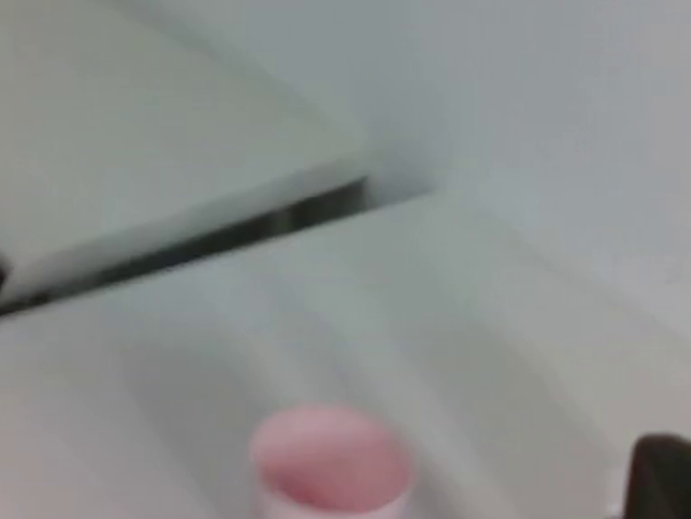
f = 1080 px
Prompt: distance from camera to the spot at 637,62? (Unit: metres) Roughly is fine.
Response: 0.71 m.

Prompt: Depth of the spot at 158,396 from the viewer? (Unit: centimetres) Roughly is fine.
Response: 68 cm.

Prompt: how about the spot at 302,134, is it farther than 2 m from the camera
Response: No.

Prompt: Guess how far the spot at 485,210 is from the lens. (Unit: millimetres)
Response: 870 mm.

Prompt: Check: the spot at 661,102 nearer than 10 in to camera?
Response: No.

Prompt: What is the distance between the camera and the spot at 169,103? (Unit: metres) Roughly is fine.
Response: 1.04 m.

